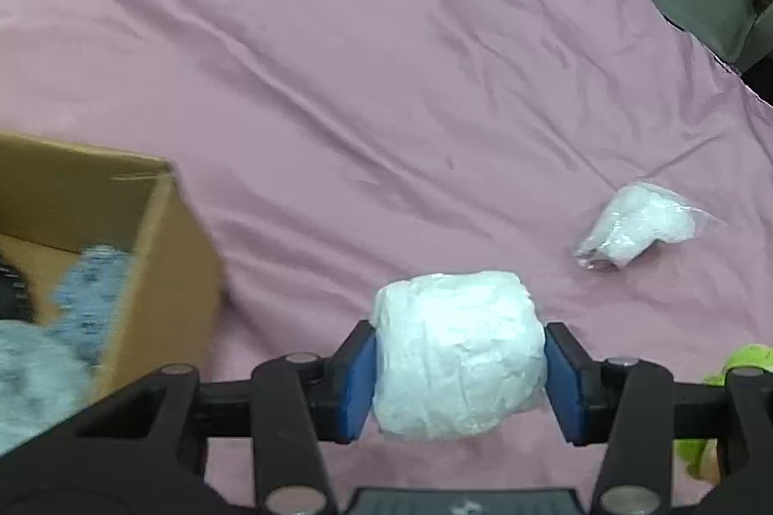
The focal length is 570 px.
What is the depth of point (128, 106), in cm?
30.1
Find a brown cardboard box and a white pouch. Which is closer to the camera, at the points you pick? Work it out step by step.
Brown cardboard box: pixel (49, 201), depth ≈ 20.8 cm
White pouch: pixel (459, 343), depth ≈ 13.1 cm
Depths: 13.1 < 20.8
Closer to the camera: white pouch
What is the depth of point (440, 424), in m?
0.13
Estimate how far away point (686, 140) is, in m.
0.40
